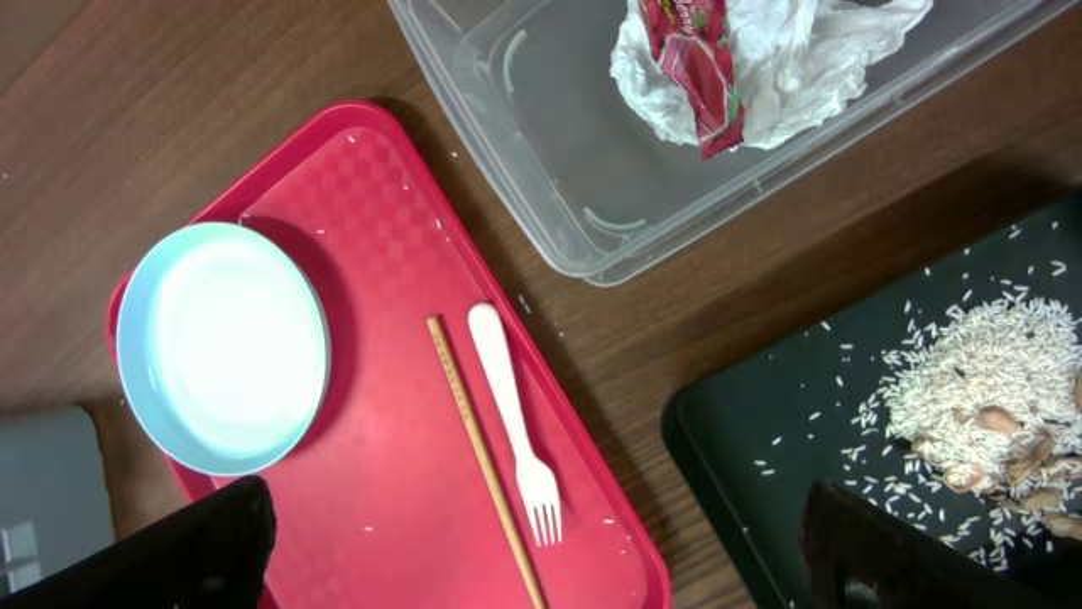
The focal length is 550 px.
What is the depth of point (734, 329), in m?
0.333
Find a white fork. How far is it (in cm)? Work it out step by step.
Location: (535, 479)
Edge pixels: (480, 305), (555, 542)
Apparent span = √((555 − 480)² + (542 − 305)²) = 249 px
True span ≈ 16.3 cm
Depth = focal length × true span ÷ apparent span = 550 × 16.3 ÷ 249 = 36.0 cm
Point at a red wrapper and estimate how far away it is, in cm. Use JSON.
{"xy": [704, 44], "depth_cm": 29.1}
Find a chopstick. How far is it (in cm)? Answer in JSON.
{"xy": [433, 320], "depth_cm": 37.2}
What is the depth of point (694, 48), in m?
0.293
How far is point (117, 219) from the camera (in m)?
0.443
